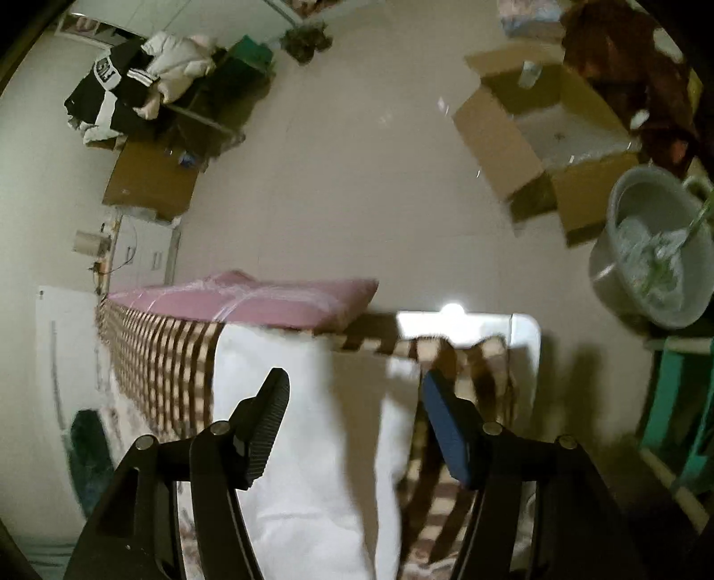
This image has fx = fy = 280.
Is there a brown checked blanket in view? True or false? True.
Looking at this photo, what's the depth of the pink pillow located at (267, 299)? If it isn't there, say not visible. 0.397m.
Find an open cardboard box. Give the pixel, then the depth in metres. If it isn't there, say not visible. (535, 133), 0.649m
